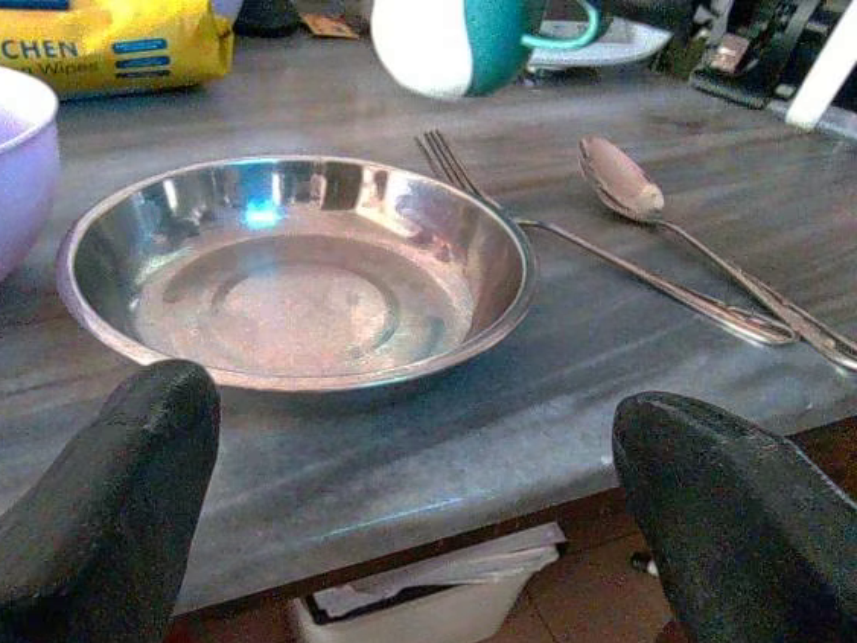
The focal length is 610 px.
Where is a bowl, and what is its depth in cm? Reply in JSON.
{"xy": [303, 273], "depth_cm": 23.9}
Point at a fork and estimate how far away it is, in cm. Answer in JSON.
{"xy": [751, 326], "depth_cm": 23.5}
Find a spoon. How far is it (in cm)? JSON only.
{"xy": [621, 183], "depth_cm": 31.4}
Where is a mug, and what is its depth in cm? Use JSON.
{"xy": [446, 49], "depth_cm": 22.7}
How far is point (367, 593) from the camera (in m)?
0.64
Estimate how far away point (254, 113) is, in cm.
40.0
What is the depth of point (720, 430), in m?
0.08
